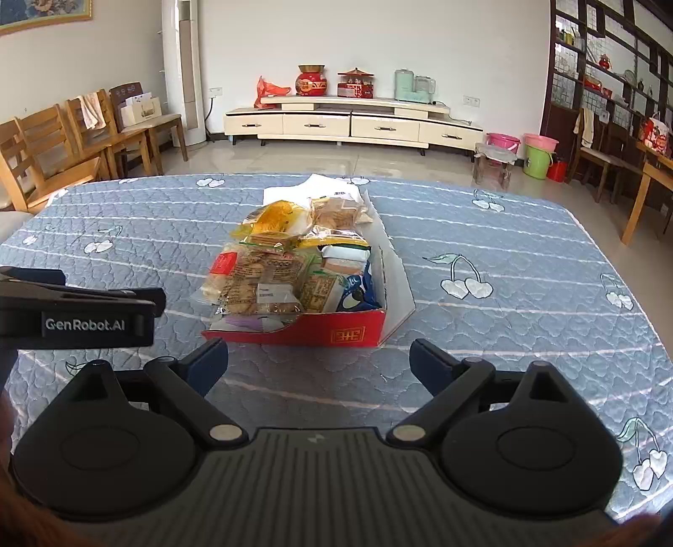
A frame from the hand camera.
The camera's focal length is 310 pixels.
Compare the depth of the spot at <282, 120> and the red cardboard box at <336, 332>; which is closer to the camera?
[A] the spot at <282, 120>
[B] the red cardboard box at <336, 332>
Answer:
B
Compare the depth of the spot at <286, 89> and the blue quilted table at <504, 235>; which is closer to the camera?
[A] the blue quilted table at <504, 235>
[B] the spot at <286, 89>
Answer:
A
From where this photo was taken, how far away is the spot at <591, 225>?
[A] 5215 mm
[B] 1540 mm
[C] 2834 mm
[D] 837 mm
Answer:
B
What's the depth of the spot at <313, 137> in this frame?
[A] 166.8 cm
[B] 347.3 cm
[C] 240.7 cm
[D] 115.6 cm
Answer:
C
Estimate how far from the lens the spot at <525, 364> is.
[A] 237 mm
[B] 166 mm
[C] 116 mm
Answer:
A
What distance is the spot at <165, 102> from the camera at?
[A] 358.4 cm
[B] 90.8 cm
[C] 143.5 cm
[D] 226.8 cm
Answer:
D
